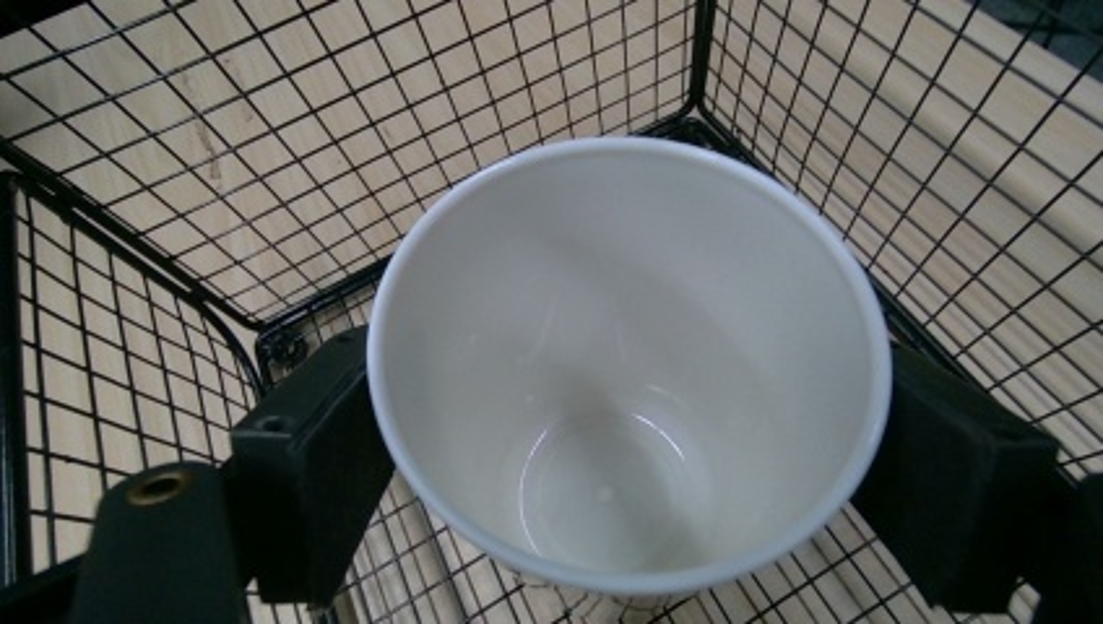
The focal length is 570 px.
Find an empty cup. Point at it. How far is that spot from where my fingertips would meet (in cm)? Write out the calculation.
Where the fingertips would meet: at (595, 344), depth: about 11.2 cm
Empty cup: at (625, 365), depth: about 12.0 cm
Ahead = object depth - fingertip depth = 12.0 - 11.2 = 0.8 cm
Right of the fingertips: about 0.7 cm
Down from the fingertips: about 0.5 cm
Total distance = sqrt(ahead^2 + right^2 + down^2) = sqrt(0.8^2 + 0.7^2 + 0.5^2) = 1.2 cm
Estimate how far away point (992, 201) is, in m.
0.207
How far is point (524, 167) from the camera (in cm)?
8.5
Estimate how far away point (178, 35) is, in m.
0.325
